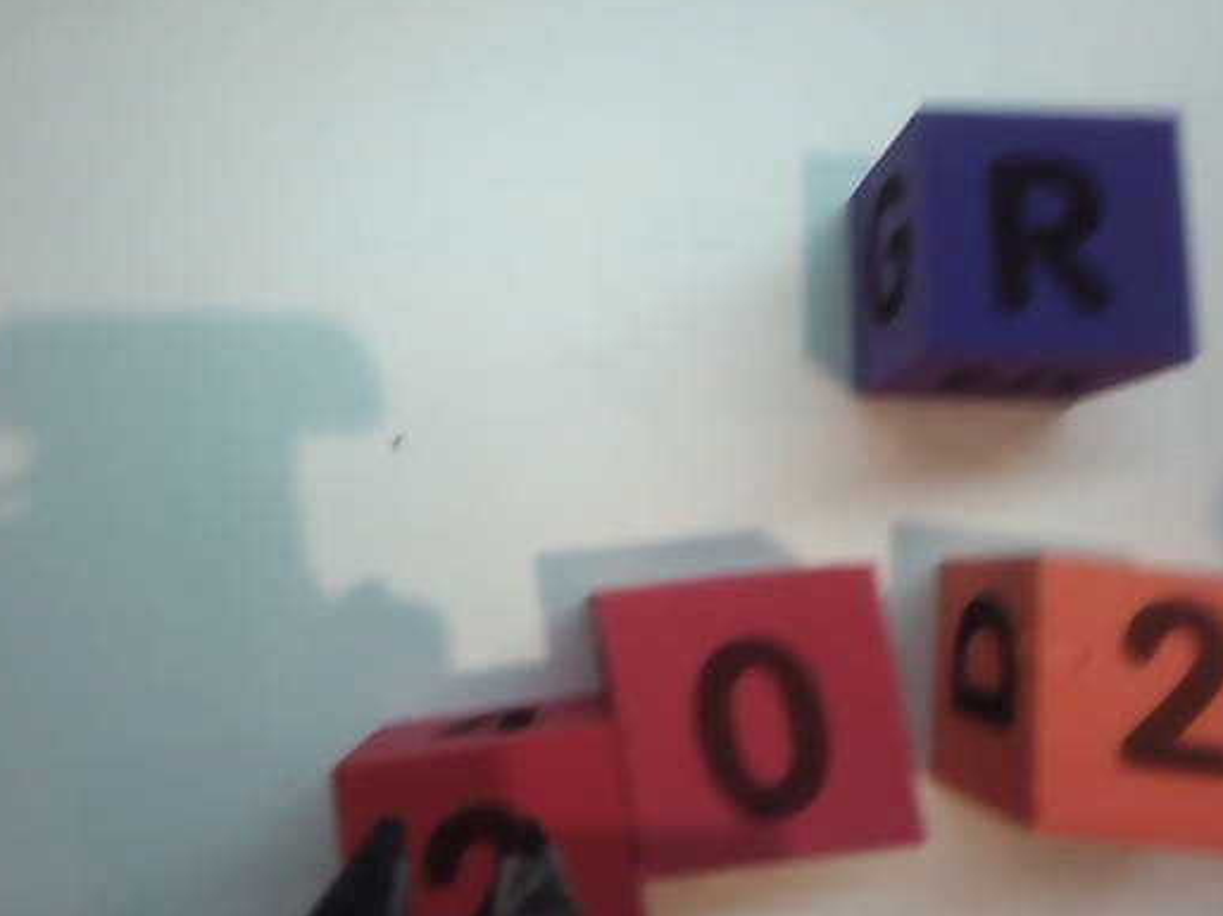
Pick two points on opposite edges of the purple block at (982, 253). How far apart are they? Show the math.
Actual size ≈ 6.5 cm
Opposite edges: (853, 250), (1186, 260)
Size in pixels = √((1186 − 853)² + (260 − 250)²) = 333 px
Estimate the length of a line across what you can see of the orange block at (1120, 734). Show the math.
Actual size ≈ 4.7 cm
Opposite edges: (1109, 839), (1138, 567)
Size in pixels = √((1138 − 1109)² + (839 − 567)²) = 274 px
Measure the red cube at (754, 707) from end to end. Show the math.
Actual size ≈ 4.8 cm
Opposite edges: (735, 577), (778, 857)
Size in pixels = √((778 − 735)² + (857 − 577)²) = 283 px
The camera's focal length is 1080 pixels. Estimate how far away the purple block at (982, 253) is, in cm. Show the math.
Depth = focal length × actual size / size in pixels = 1080 × 6.5 / 333 = 21.1 cm
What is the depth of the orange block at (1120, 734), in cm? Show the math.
Depth = focal length × actual size / size in pixels = 1080 × 4.7 / 274 = 18.5 cm
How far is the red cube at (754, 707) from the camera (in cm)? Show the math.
Depth = focal length × actual size / size in pixels = 1080 × 4.8 / 283 = 18.3 cm
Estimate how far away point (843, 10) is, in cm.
26.4
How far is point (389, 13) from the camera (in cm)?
26.2
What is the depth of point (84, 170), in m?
0.26
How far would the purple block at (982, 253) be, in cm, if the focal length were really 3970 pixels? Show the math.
Depth = focal length × actual size / size in pixels = 3970 × 6.5 / 333 = 77.5 cm
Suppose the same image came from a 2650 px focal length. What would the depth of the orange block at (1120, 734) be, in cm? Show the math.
Depth = focal length × actual size / size in pixels = 2650 × 4.7 / 274 = 45.5 cm
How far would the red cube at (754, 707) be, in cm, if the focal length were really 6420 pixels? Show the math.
Depth = focal length × actual size / size in pixels = 6420 × 4.8 / 283 = 108.9 cm
